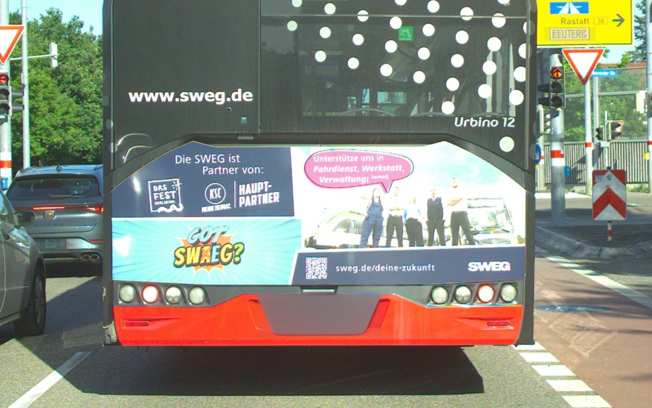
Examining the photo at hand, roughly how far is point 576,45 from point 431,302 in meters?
22.1

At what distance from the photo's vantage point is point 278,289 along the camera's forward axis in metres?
9.07

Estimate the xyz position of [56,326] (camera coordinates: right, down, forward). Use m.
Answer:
(-2.31, 1.04, 13.55)

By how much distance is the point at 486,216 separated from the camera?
908 cm

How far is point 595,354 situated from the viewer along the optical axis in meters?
12.1

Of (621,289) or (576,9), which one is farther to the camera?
(576,9)

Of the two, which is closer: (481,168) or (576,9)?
(481,168)

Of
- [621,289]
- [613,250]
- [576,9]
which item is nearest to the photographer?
[621,289]

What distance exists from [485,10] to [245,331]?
7.58ft

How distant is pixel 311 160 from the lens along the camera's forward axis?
905 centimetres

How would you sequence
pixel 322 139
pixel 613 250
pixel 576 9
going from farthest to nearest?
pixel 576 9 > pixel 613 250 > pixel 322 139

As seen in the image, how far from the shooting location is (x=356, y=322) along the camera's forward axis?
9206 mm

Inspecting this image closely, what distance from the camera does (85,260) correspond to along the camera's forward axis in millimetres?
19617

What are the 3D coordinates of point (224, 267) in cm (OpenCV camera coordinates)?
(-59, 36, 906)

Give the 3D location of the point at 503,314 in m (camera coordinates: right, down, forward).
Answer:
(1.03, 0.64, 9.11)

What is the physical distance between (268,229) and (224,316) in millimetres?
561

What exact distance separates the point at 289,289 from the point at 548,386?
2.35m

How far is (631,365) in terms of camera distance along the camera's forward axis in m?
11.5

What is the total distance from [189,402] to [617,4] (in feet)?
73.0

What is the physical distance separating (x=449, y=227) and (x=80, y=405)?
2546 millimetres

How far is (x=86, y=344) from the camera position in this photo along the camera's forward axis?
12835 mm

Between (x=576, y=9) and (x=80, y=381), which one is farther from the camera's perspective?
(x=576, y=9)

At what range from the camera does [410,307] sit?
29.7 ft
